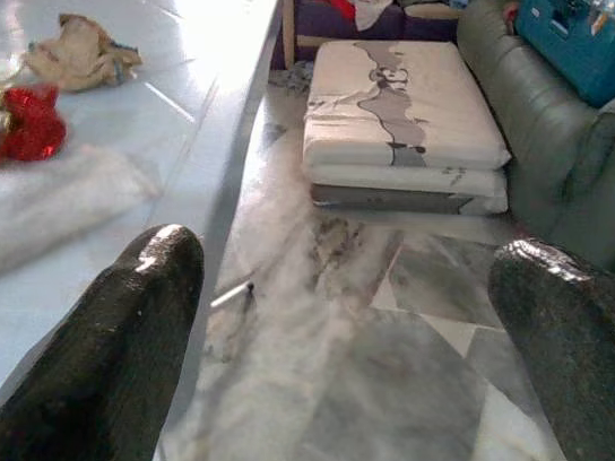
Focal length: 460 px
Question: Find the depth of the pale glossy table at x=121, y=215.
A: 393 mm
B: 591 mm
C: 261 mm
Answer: C

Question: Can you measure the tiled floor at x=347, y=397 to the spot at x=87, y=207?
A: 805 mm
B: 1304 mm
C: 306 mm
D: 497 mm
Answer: A

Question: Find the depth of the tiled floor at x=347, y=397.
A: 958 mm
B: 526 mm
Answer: A

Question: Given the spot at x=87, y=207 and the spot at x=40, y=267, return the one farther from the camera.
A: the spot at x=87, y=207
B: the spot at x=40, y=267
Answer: A

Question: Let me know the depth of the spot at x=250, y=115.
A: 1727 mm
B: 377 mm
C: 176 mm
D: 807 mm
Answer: B

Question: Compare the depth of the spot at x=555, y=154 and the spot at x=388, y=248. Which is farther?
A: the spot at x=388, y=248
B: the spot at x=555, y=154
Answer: A

